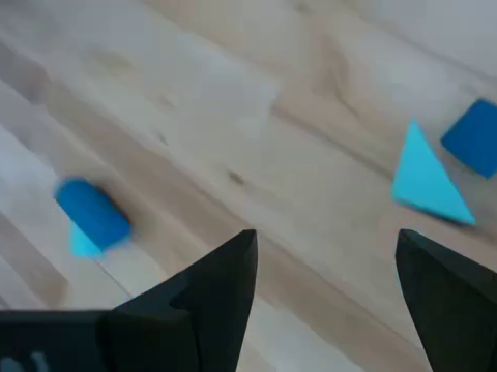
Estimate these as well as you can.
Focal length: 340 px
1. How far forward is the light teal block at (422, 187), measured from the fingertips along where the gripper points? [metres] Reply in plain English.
Still 0.057 m.
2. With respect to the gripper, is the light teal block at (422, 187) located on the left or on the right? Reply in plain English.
Right, no doubt.
